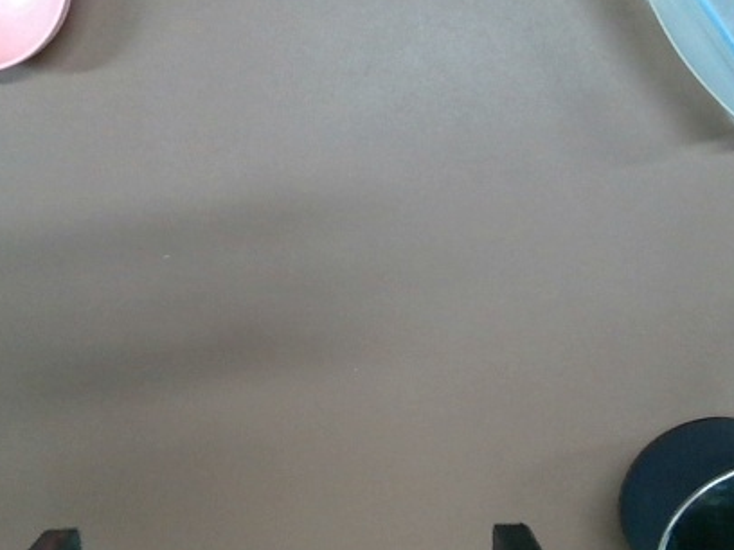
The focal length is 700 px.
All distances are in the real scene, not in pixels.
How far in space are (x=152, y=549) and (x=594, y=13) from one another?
57.3 cm

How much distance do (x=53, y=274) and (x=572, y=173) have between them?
0.42 m

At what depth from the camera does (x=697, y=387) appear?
1.936ft

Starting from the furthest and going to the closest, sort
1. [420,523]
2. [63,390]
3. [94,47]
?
[420,523] → [63,390] → [94,47]

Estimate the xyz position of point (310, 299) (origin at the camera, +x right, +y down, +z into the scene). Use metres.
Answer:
(-0.046, 0.020, 0.559)

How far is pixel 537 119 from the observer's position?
53.2 centimetres

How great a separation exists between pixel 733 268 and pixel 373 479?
341 mm

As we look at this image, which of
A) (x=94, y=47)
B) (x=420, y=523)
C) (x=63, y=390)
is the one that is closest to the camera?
(x=94, y=47)

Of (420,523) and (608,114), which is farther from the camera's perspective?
(420,523)

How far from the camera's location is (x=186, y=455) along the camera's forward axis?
1.933 feet

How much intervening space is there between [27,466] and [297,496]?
23.6 centimetres

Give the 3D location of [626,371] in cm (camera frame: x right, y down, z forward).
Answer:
(21.5, 8.0, 58.4)

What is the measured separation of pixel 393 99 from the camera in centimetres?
52.4

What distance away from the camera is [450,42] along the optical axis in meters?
0.52

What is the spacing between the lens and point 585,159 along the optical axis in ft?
1.77

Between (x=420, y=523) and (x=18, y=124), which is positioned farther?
(x=420, y=523)

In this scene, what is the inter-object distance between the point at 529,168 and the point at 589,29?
0.354ft

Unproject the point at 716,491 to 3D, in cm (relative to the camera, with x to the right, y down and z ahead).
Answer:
(28.2, 17.5, 56.8)

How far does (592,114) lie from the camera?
1.747 feet

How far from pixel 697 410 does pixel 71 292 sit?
0.53 m

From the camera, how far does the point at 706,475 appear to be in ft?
1.74

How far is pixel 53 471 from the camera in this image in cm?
58.9

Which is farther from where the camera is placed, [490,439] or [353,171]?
[490,439]
